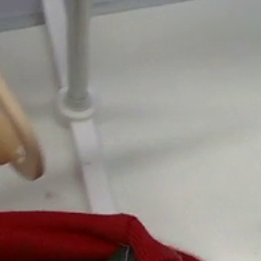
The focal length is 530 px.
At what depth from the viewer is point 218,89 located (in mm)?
782

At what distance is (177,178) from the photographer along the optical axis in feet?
2.29

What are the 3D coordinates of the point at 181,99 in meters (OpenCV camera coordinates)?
(0.074, -0.043, 0.763)

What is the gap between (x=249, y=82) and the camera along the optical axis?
0.80m

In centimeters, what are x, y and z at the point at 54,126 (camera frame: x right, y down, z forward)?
(-10.1, -0.4, 71.3)

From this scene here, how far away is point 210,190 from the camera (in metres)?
0.70

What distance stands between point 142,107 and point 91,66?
0.10 metres

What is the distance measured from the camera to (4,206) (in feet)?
2.12

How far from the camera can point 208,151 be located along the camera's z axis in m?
0.73

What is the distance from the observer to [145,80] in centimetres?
77.1

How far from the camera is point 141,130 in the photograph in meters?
0.73

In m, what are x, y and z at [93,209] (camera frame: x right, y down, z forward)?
(-0.046, 0.098, 0.642)

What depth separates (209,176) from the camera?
70.9cm
